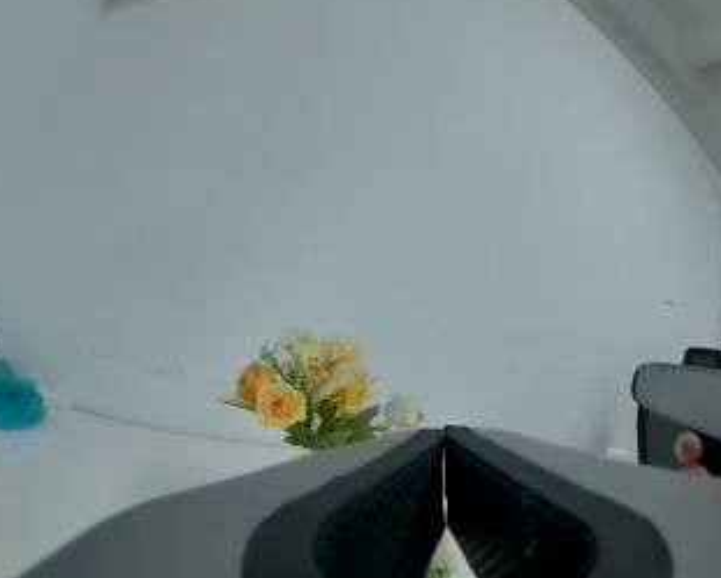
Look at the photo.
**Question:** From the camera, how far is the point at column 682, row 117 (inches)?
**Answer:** 58.6 in

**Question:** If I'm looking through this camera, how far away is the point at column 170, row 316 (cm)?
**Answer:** 69.4 cm

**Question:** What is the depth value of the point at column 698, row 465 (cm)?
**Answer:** 12.0 cm

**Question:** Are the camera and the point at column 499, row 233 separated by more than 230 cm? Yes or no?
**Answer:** no

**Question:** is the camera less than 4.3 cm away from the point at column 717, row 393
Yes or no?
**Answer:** no

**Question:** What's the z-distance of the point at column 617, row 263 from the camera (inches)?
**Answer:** 44.3 in

